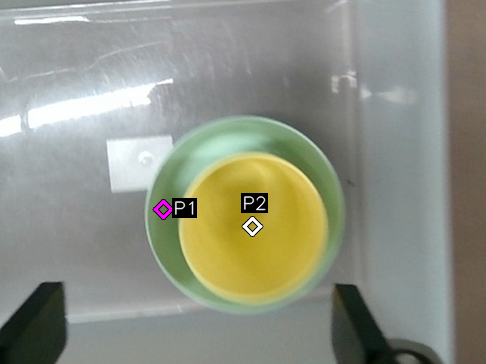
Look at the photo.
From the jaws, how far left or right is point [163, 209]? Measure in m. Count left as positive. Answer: 0.029
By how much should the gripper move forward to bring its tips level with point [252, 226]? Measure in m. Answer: 0.147
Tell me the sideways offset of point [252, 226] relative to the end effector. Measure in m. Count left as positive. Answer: -0.026
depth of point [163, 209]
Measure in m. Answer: 0.280
